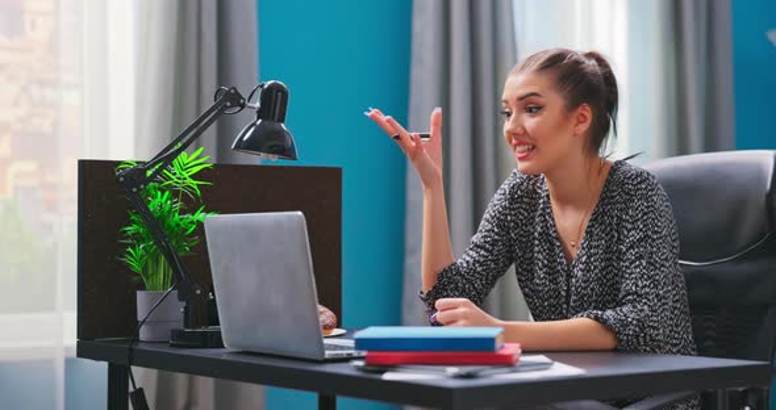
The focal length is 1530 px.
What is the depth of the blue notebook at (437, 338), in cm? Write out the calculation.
Endpoints: (353, 338), (502, 338)
Physical size ≈ 25.6 cm
Size in pixels = 502 - 353 = 149 px
Distance from the camera = focal length * physical size / size in pixels = 1530 * 25.6 / 149 = 262.9 cm
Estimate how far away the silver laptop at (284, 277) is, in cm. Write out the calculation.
Endpoints: (205, 218), (362, 355)
Physical size ≈ 39.0 cm
Size in pixels = sqrt((362 - 205)^2 + (355 - 218)^2) = 208 px
Distance from the camera = focal length * physical size / size in pixels = 1530 * 39.0 / 208 = 286.9 cm
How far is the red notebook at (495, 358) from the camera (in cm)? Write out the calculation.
Endpoints: (365, 355), (521, 354)
Physical size ≈ 26.8 cm
Size in pixels = sqrt((521 - 365)^2 + (355 - 354)^2) = 156 px
Distance from the camera = focal length * physical size / size in pixels = 1530 * 26.8 / 156 = 262.8 cm
